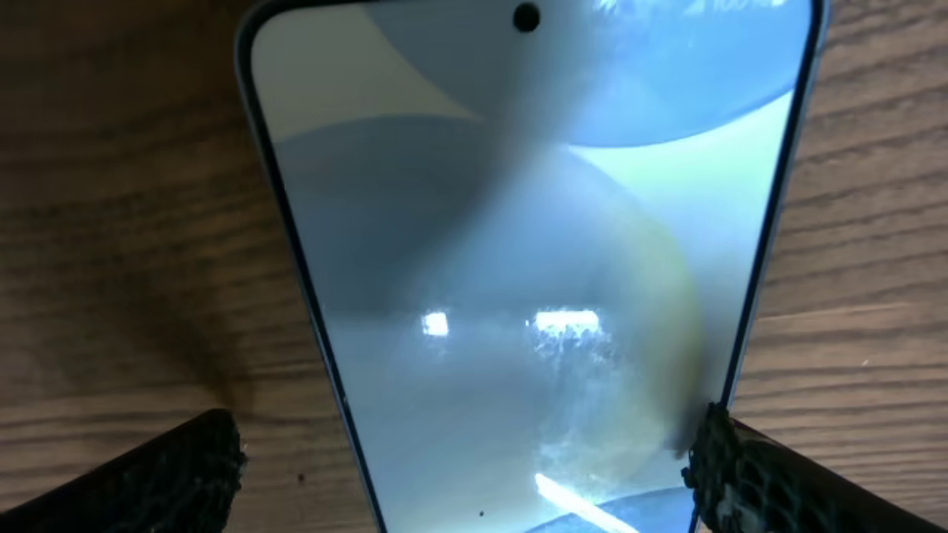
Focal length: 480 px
what's the side-to-side gap from the fingers to the phone at 528,150
I need it in m. Return JSON. Positive means right.
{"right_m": 0.008}
Give the up/down error between the gripper's forward axis and the phone at 528,150, measured in the wrist camera view. I need it in m. Return JSON. Positive means up.
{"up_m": 0.057}
